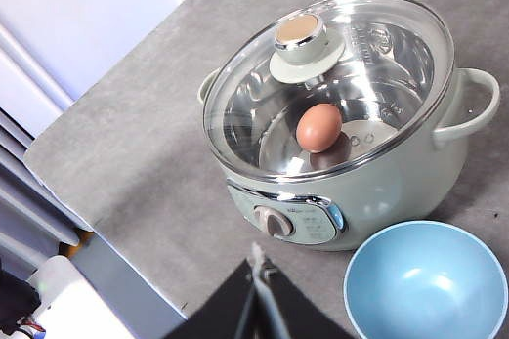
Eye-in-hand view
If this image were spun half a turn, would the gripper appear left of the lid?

no

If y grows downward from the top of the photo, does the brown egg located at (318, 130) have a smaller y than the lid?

no

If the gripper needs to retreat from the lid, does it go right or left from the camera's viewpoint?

left

